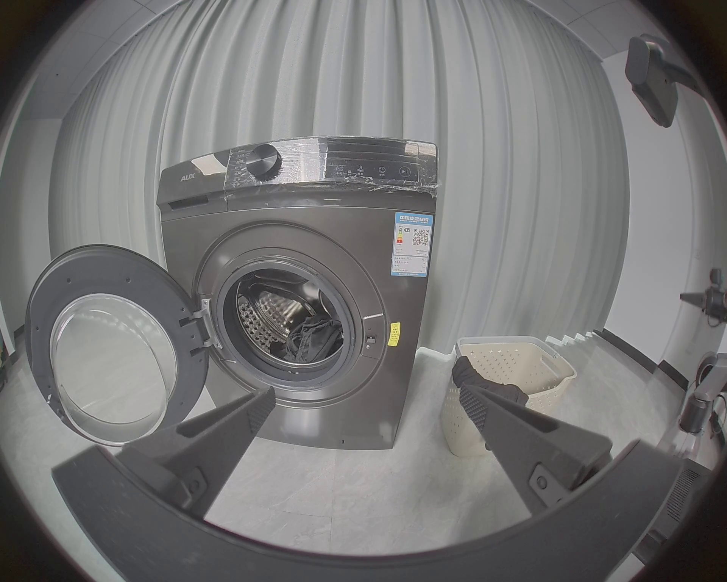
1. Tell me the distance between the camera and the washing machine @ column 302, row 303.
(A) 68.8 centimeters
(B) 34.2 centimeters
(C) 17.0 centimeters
(A) 68.8 centimeters
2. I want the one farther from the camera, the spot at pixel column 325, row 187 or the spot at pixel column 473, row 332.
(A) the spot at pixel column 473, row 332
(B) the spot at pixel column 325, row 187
(A) the spot at pixel column 473, row 332
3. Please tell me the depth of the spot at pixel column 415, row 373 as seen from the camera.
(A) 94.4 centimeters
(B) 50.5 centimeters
(A) 94.4 centimeters
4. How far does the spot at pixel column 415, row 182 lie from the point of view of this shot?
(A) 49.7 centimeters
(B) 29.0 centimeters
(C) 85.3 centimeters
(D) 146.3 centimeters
(B) 29.0 centimeters
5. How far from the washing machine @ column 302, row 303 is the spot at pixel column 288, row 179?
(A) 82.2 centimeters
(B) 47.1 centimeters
(B) 47.1 centimeters
